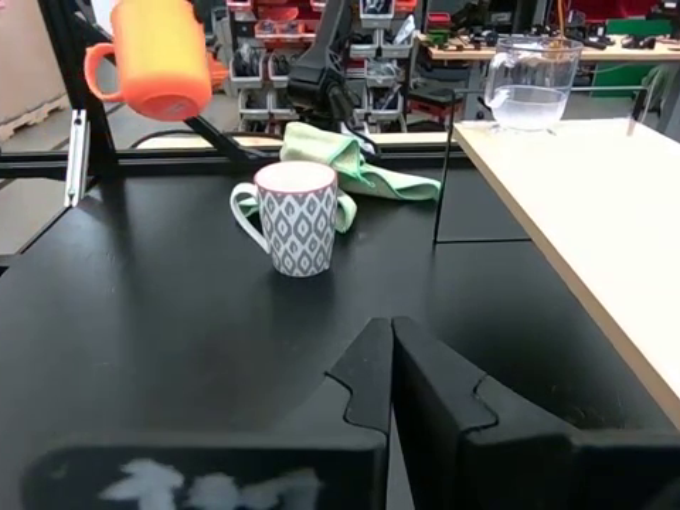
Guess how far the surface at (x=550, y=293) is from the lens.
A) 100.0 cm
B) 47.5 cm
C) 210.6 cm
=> B
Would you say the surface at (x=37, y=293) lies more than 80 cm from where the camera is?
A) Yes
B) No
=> B
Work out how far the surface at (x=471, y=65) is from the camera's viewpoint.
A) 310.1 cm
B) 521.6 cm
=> A
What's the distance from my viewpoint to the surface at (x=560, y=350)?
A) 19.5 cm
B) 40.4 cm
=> B
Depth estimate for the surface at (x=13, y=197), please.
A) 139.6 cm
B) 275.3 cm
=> B
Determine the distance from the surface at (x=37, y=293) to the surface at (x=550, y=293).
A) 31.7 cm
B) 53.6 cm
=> B
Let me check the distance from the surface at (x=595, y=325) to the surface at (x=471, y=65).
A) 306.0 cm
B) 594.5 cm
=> A
